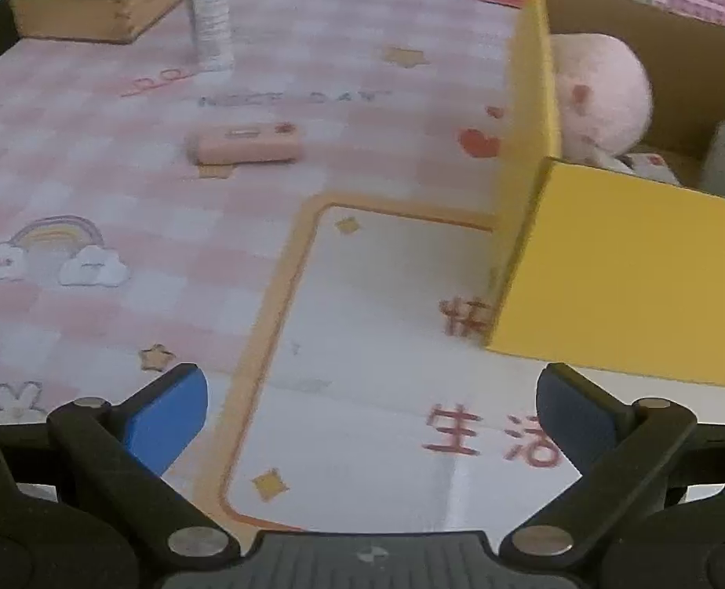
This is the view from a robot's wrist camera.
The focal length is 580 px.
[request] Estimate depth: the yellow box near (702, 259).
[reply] I'd estimate 20.2cm.
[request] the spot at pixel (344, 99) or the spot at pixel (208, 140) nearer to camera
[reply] The spot at pixel (208, 140) is the nearer one.
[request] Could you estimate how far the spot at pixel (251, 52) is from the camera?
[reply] It's about 45.4cm away.
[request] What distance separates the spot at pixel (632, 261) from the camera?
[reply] The spot at pixel (632, 261) sits about 21.3cm away.
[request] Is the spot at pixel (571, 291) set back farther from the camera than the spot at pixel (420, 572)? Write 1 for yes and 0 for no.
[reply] 1
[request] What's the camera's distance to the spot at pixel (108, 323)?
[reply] Somewhere near 27.9cm.
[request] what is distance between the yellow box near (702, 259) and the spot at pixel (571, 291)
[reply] Around 5.7cm.
